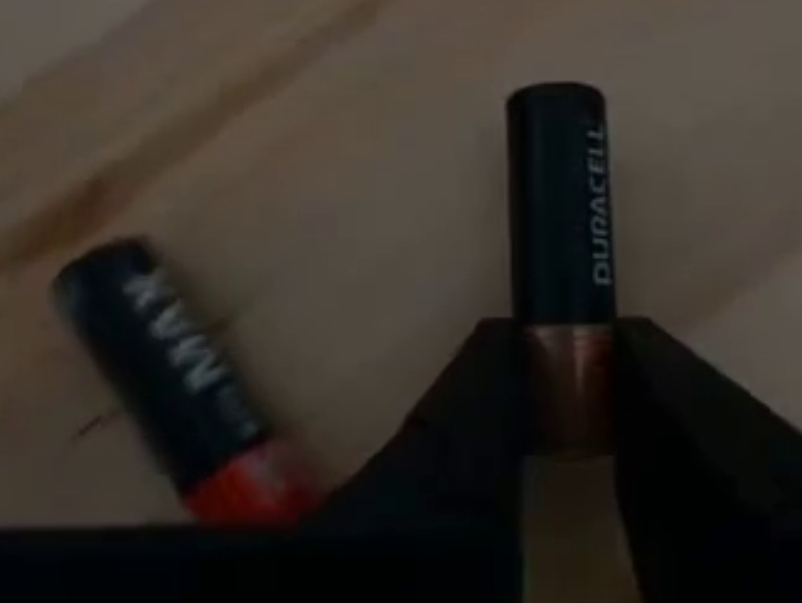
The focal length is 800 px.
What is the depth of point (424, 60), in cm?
12.1
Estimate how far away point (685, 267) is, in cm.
11.3
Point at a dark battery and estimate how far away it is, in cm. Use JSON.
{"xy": [230, 463], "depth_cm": 9.8}
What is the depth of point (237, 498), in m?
0.10
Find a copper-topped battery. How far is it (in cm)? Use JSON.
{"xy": [557, 131], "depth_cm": 10.4}
